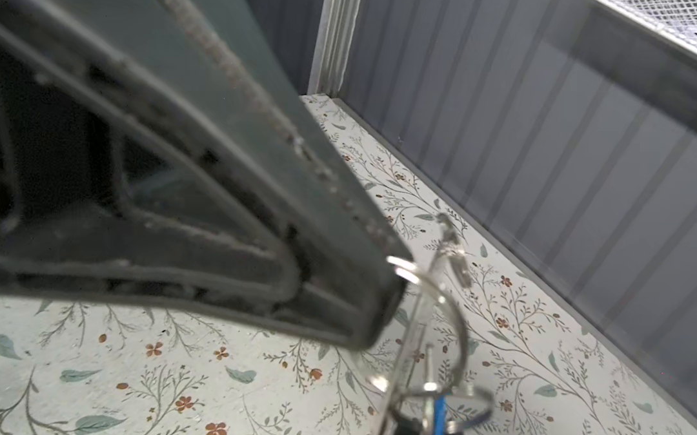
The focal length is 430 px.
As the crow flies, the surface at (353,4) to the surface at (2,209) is 0.809 m.
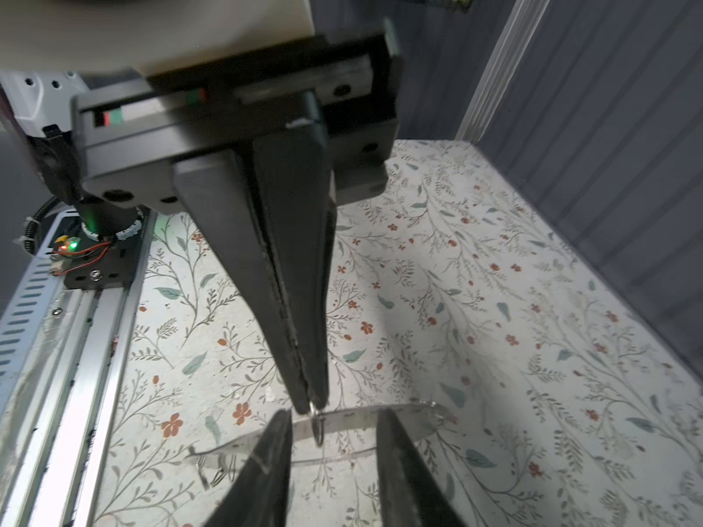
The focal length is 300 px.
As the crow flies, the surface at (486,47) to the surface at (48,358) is 0.912 m.
